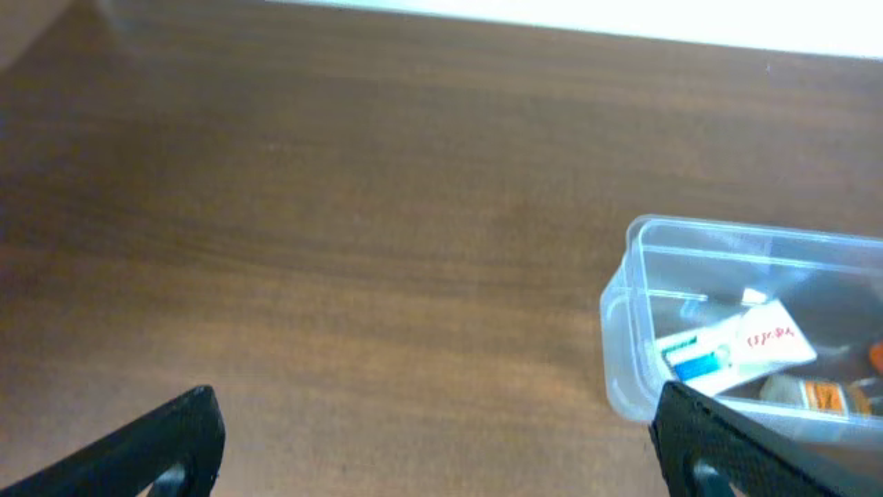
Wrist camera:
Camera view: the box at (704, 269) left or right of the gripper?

Right.

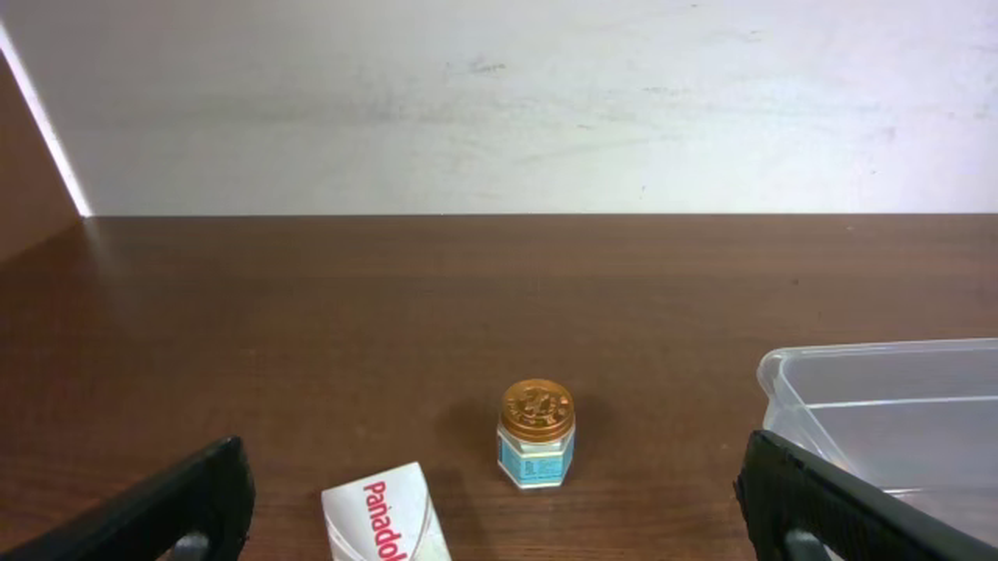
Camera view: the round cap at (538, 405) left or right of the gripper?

Right.

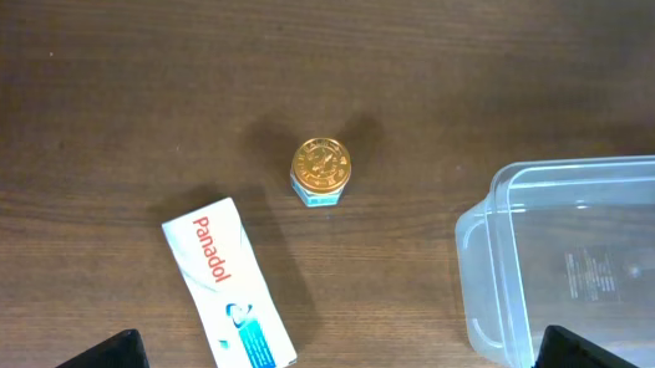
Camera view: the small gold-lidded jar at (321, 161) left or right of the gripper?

Left.

